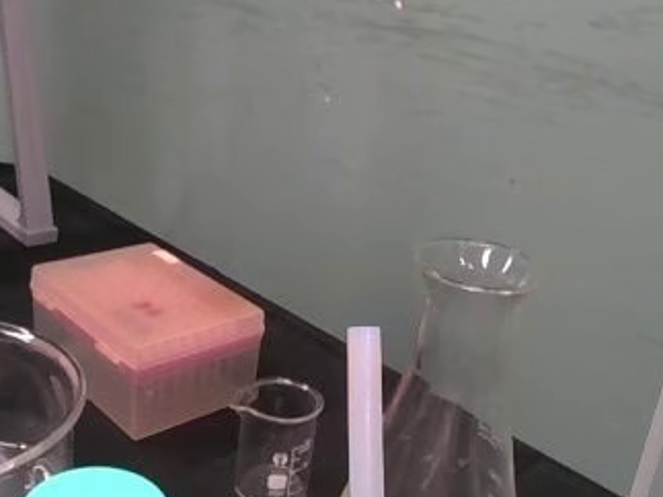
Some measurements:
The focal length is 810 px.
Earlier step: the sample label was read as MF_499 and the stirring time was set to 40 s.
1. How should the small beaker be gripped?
Gently, by its sides
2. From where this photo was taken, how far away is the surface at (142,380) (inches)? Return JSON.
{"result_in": 16}
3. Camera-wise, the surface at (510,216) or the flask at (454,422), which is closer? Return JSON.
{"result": "flask at (454,422)"}
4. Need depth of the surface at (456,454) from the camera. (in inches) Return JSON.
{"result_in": 11}
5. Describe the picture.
Clear glassware, a pale upright rod and a translucent box with an orange-pink lid are on a black surface by a grey-green wall.
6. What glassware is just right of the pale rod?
Flask
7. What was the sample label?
The sample label was MF_499.
